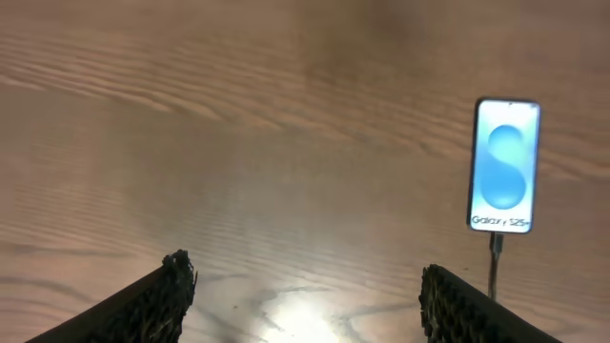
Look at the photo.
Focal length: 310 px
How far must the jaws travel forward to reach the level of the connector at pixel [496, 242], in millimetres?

228

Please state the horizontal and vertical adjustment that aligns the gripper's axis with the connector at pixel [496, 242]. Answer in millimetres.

230 to the right, 170 down

